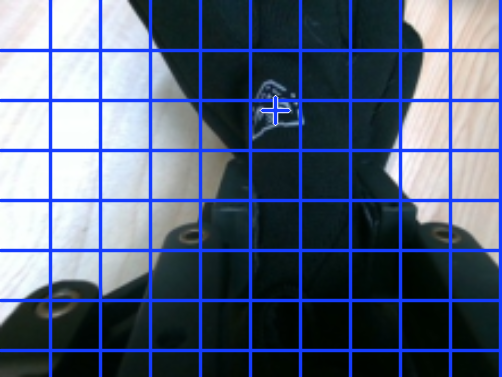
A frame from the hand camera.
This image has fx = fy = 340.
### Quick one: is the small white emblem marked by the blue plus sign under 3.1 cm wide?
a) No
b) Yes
b

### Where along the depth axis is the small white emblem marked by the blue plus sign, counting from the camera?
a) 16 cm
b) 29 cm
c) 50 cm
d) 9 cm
d

